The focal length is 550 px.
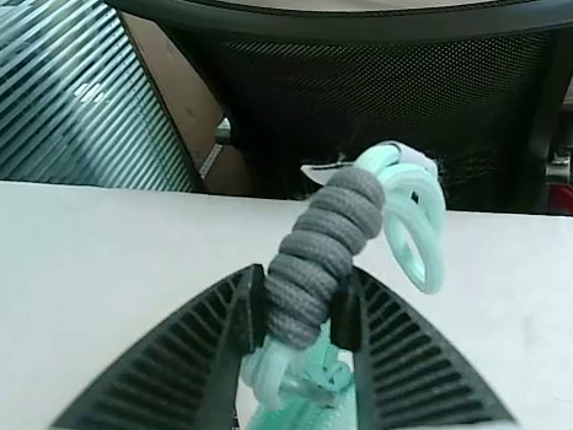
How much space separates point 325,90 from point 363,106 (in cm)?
4.7

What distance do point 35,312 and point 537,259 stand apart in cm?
44.9

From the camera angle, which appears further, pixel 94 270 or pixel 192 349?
pixel 94 270

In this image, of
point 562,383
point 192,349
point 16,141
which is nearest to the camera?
point 192,349

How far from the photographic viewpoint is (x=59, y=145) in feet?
3.769

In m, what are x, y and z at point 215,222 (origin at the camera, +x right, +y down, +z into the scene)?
(-0.071, 0.008, 0.565)

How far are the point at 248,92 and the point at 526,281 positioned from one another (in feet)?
1.214

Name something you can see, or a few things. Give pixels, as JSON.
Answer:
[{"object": "black mesh chair", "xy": [405, 84]}, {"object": "teal zipper rings", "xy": [412, 221]}]

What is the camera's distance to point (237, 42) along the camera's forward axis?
56.0 centimetres

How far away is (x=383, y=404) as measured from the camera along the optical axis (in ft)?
0.296

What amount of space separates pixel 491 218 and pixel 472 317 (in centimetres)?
11.1

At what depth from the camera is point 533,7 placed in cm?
45.2

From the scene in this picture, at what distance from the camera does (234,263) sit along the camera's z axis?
1.713 ft

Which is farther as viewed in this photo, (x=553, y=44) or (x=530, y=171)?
(x=530, y=171)

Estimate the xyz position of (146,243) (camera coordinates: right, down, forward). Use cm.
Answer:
(-13.9, 2.9, 56.4)

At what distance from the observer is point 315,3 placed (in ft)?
1.731

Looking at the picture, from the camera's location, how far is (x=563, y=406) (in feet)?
1.227

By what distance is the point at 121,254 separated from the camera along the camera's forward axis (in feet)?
1.834
